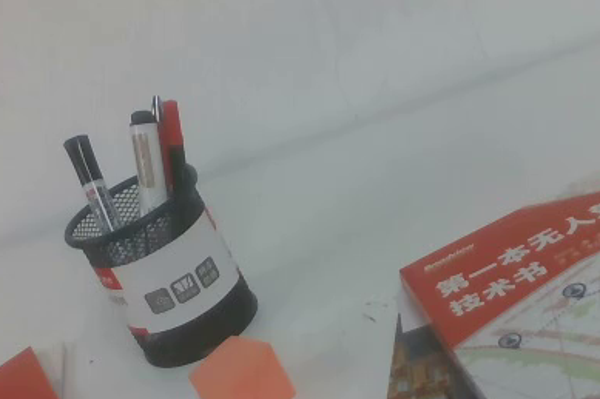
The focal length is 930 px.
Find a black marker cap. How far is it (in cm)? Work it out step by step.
Position in the image: (77, 147)
Opposite edges: (73, 137), (93, 181)
Size in the image = √((93 − 73)² + (181 − 137)²) = 48 px
Physical size ≈ 2.9 cm
Distance = focal length × physical size / size in the image = 930 × 2.9 / 48 = 56.2 cm
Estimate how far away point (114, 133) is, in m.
0.860
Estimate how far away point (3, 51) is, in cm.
82.9
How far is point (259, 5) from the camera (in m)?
0.760
